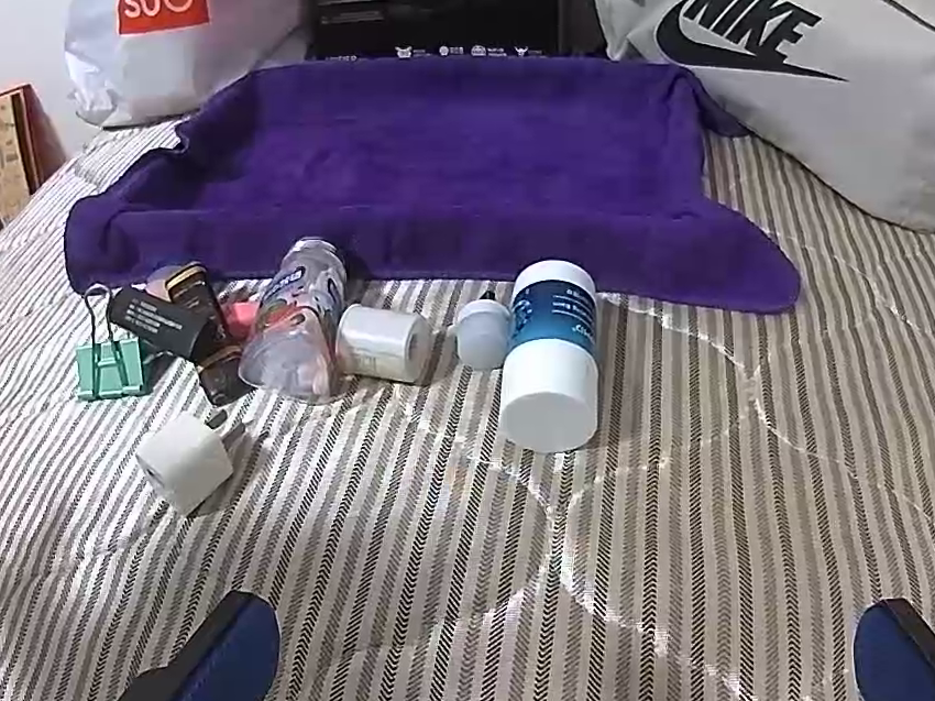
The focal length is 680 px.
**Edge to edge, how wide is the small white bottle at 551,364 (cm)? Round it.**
3 centimetres.

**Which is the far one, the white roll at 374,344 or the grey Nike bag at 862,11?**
The grey Nike bag.

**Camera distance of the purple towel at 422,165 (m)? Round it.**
0.39 metres.

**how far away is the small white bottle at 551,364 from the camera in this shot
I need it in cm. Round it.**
24 centimetres.

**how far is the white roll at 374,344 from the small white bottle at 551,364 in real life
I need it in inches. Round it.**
3 inches.

